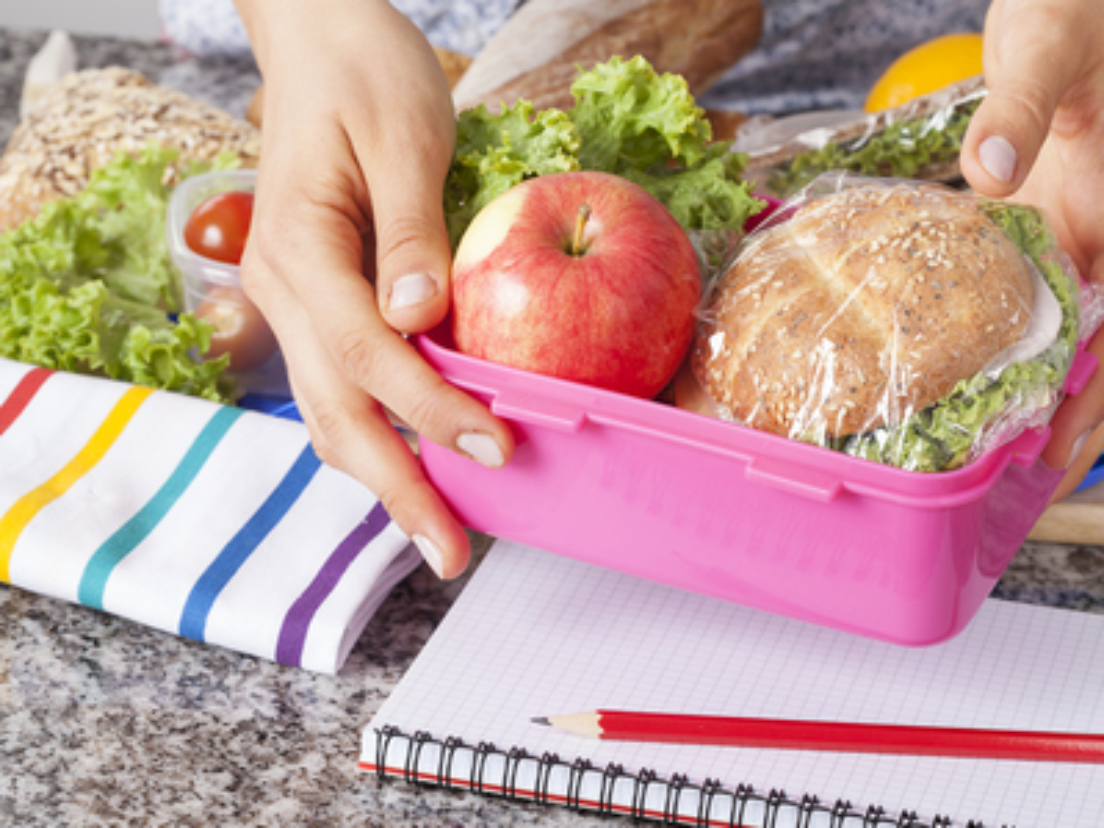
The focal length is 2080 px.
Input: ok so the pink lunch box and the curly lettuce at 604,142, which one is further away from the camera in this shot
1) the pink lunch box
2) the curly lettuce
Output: 2
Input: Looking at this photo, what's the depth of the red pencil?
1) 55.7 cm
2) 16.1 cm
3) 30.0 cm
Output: 1
